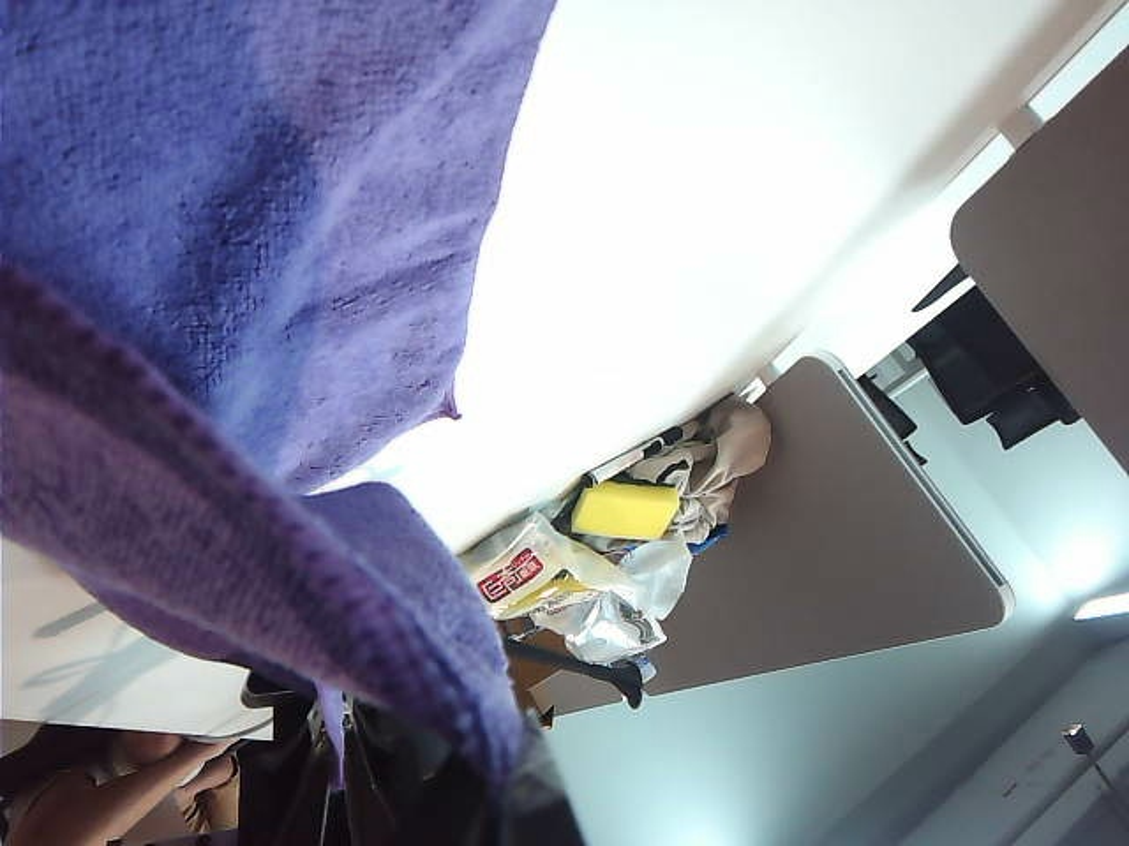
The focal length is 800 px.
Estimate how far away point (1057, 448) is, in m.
5.34
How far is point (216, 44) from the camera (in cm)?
13.8
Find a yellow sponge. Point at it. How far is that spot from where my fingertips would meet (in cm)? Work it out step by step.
Where the fingertips would meet: at (501, 745), depth ≈ 9.5 cm
Yellow sponge: at (613, 510), depth ≈ 86.2 cm
Forward = object depth - fingertip depth = 86.2 - 9.5 = 76.7 cm
Right of the fingertips ≈ 4.5 cm
Down from the fingertips ≈ 5.4 cm
Straight-line distance = √(forward² + right² + down²) = √(76.7² + 4.5² + 5.4²) = 77.0 cm
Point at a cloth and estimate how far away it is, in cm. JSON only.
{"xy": [253, 184], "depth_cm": 17.4}
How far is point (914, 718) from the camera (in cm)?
533.8
